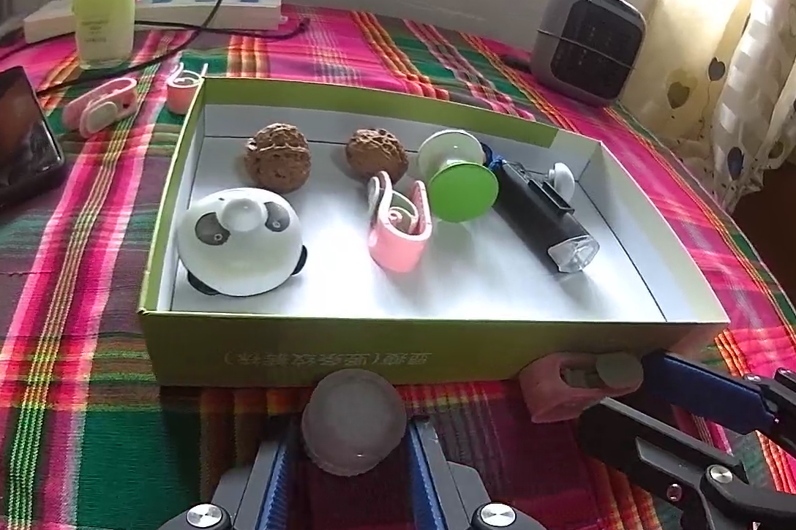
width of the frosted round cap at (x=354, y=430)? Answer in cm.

3.0 centimeters

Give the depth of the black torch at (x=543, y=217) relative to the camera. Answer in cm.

19.5 centimeters

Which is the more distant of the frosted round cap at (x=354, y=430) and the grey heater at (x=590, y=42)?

The grey heater

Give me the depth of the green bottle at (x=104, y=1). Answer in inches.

8.6 inches

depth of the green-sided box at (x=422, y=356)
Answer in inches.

5.1 inches

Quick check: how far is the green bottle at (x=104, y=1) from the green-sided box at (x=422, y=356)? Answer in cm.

30.8 centimeters

